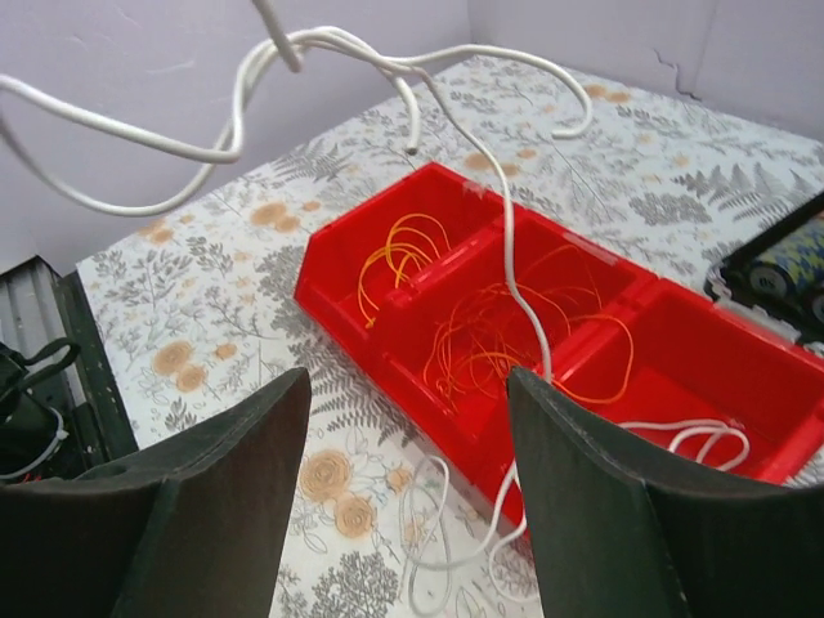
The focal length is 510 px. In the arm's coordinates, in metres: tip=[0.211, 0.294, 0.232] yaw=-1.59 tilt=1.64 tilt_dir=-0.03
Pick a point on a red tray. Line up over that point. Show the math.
Red tray: pixel (702, 366)
Spot straight below the gripper: (480, 592)
Offset right in the picture ~ 0.162 m
Offset up in the picture ~ 0.119 m
Picture right, in the arm's axes = (cos(yaw), sin(yaw)) = (cos(-1.59), sin(-1.59)) = (-0.019, -1.000)
Picture up, in the arm's axes = (-sin(yaw), cos(yaw)) = (1.000, -0.019)
Move = offset right * picture right + offset up * picture up = 0.162 * (-0.019, -1.000) + 0.119 * (1.000, -0.019) = (0.116, -0.164) m
New position = tip + move = (0.211, 0.294) + (0.116, -0.164) = (0.327, 0.130) m
Length of the move = sqrt(0.116**2 + (-0.164)**2) = 0.201 m
Lined up before the move (within 0.02 m)? 0.201 >= 0.02, so no
